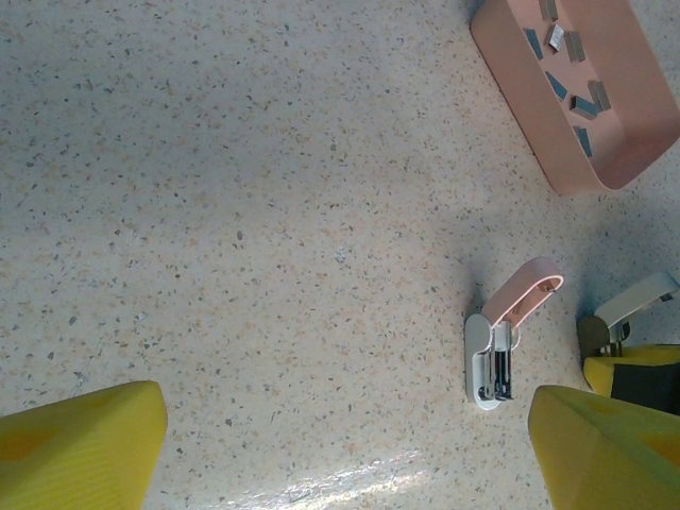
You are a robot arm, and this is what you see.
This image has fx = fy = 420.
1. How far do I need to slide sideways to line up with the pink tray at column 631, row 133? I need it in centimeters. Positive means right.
26.1
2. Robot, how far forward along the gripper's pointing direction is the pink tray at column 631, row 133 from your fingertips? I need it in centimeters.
32.3
